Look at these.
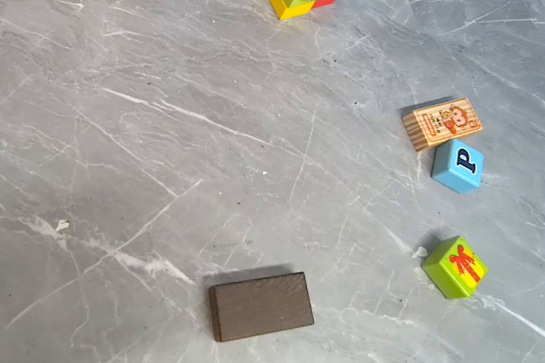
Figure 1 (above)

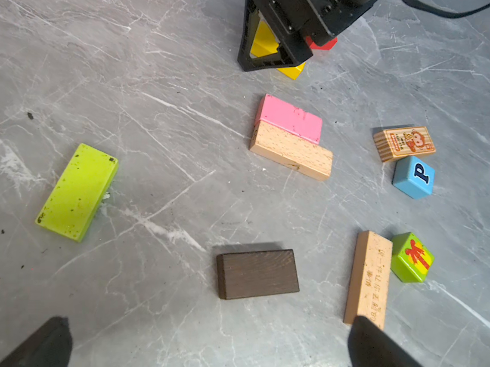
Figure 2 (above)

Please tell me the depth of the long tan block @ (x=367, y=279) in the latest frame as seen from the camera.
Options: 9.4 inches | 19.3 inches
9.4 inches

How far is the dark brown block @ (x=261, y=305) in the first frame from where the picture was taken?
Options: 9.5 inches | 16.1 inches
9.5 inches

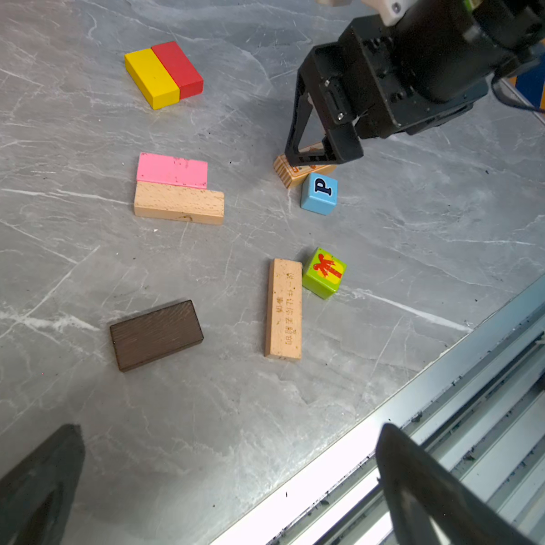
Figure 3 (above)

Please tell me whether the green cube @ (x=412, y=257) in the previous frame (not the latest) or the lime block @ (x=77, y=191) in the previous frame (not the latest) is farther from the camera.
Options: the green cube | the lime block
the green cube

